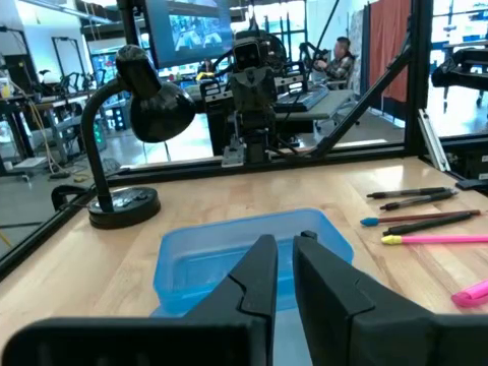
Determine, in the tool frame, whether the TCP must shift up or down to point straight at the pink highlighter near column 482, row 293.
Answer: down
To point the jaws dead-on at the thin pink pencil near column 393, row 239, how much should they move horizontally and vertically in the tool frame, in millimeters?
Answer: 177 millimeters to the right / 153 millimeters down
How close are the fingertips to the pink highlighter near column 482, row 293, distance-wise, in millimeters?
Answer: about 314 millimeters
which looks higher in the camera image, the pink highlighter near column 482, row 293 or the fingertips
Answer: the fingertips
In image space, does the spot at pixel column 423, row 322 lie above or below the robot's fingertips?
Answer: below
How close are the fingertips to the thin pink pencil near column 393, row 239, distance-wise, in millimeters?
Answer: about 365 millimeters
